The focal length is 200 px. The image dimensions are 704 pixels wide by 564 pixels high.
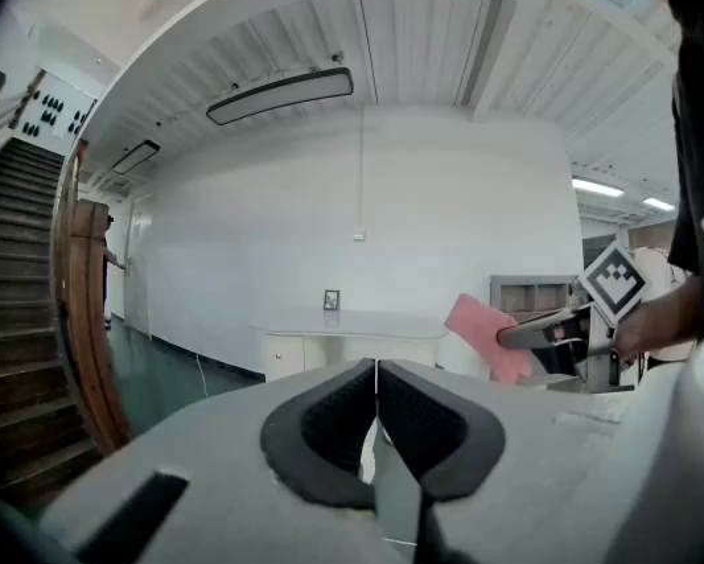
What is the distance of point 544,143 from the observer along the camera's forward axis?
3.595 ft

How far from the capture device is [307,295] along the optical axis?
1.60m

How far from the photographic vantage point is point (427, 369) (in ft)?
0.32

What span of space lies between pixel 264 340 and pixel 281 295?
590 millimetres

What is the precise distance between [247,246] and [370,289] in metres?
1.19

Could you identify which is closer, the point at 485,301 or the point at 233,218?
the point at 485,301

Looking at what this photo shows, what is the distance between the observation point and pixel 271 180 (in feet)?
5.50

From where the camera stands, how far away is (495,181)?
1.25 meters

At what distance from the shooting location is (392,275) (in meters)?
1.45

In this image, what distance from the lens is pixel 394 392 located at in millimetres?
94

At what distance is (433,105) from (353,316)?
1.99 m

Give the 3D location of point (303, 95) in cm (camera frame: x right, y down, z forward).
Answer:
(-37.0, -125.1, 102.3)

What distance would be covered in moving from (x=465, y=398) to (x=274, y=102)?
177.5 cm

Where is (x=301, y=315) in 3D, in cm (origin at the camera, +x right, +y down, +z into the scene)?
(-34.4, 22.7, 135.9)

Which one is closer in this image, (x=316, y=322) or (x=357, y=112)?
(x=316, y=322)

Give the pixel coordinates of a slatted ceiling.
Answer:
(415, 46)

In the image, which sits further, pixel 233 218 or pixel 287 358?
pixel 233 218

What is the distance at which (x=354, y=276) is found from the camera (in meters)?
1.52
